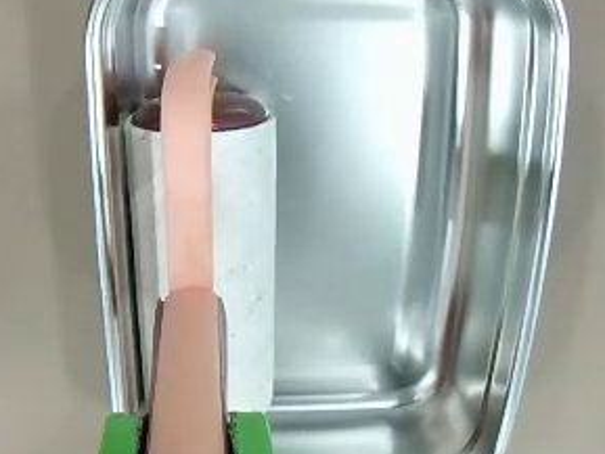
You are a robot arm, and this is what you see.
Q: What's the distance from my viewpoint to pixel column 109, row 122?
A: 19.3 cm
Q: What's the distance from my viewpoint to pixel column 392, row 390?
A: 29.0 cm
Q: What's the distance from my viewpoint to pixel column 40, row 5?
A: 22.9 cm
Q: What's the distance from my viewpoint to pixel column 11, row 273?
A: 26.0 cm
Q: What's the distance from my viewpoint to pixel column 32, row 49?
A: 23.3 cm
